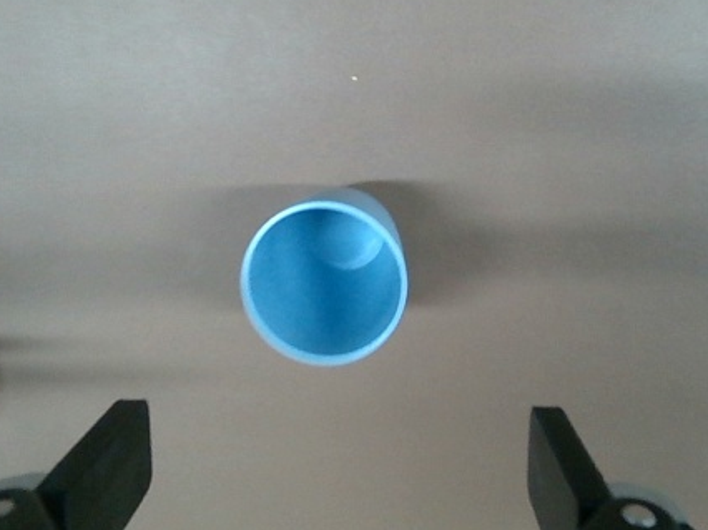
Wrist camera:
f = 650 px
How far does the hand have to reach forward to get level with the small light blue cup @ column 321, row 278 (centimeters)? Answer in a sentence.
In the gripper's forward direction, the gap from the tips to the small light blue cup @ column 321, row 278 measures 22.8 cm.
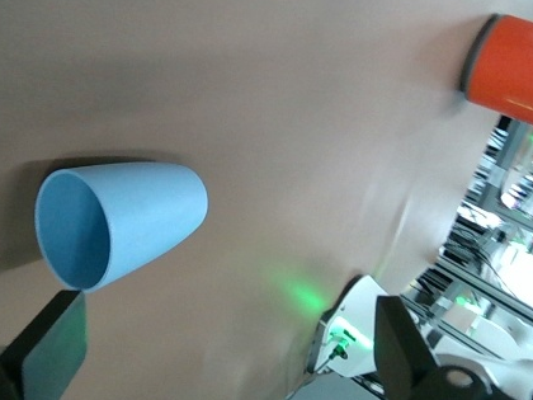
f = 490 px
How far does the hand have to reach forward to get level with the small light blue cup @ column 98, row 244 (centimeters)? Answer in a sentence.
In the gripper's forward direction, the gap from the tips to the small light blue cup @ column 98, row 244 measures 19.0 cm.
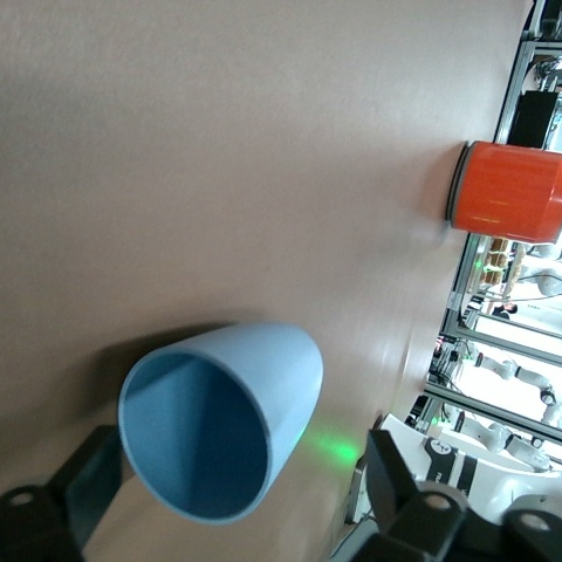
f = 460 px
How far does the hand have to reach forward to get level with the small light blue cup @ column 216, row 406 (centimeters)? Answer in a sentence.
In the gripper's forward direction, the gap from the tips to the small light blue cup @ column 216, row 406 measures 8.8 cm.
